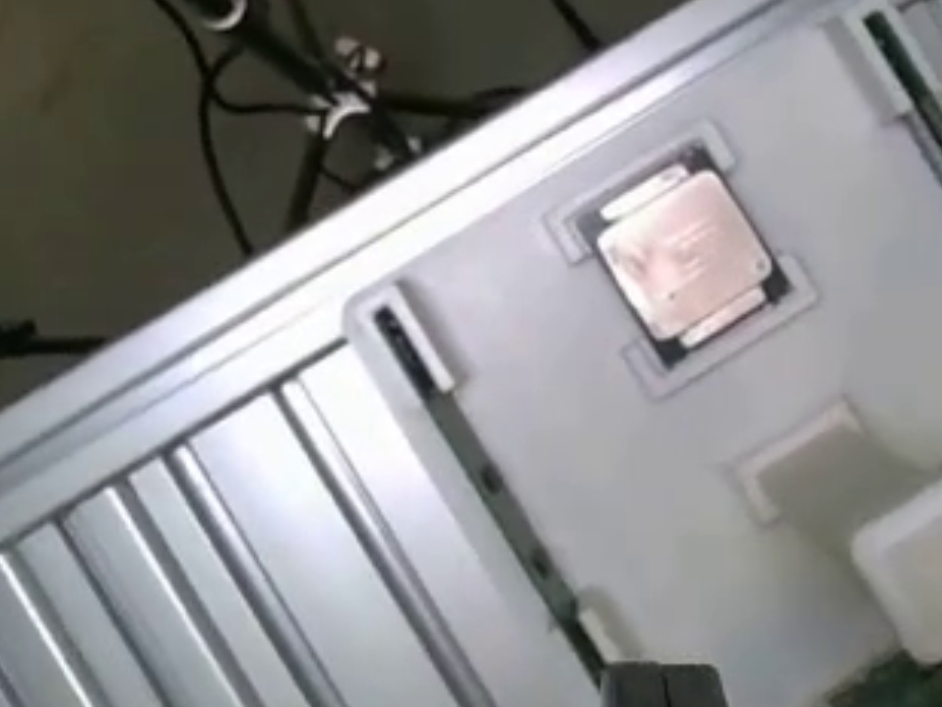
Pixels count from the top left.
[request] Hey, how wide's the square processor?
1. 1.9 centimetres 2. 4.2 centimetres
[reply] 2
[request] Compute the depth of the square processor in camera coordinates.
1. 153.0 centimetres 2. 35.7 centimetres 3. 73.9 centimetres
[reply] 2
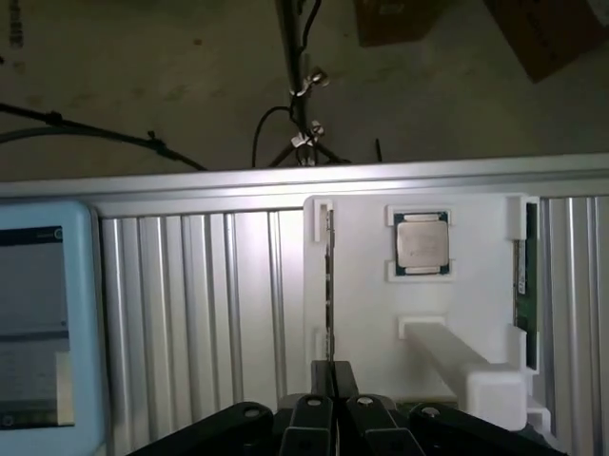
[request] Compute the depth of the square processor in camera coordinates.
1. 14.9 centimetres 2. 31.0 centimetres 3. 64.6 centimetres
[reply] 2
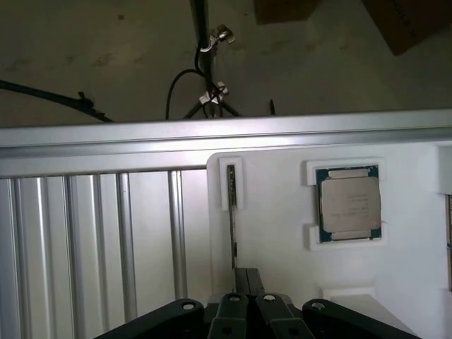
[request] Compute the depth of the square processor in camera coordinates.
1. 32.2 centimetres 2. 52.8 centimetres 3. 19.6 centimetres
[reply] 3
